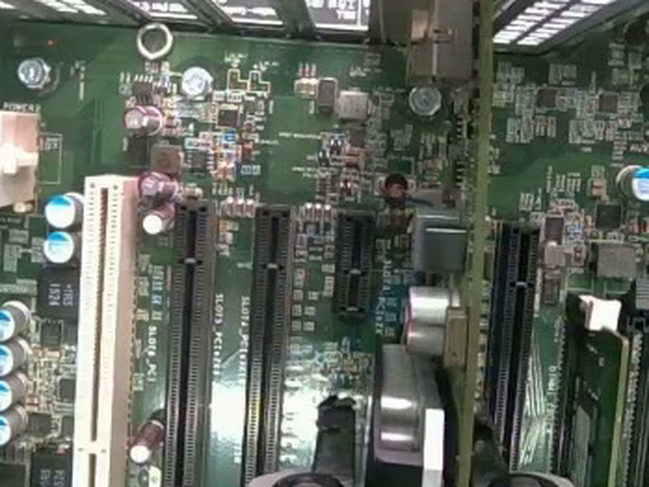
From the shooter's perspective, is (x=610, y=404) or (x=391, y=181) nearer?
(x=610, y=404)

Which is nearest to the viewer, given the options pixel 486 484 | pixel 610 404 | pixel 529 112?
pixel 486 484

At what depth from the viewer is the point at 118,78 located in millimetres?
188

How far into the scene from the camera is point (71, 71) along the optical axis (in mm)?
188

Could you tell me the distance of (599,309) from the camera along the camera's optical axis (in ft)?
0.556

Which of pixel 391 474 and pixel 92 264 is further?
pixel 92 264

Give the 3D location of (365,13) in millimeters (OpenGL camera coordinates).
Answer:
(9, 49, -153)

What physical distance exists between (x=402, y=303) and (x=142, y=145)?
0.079 m

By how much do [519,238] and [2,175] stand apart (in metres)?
0.123

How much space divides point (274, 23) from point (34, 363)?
0.108 metres

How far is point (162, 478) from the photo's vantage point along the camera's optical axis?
197 mm

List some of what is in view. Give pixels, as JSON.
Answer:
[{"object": "gpu", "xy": [452, 298]}]

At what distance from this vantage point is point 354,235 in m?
0.181

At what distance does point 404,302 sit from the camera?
19.1 cm

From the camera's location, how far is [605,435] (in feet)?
0.545

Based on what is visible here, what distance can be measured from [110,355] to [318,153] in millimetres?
72

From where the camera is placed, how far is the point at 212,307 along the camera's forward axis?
193mm

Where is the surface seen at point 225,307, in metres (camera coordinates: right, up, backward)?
(-0.025, -0.016, -0.193)
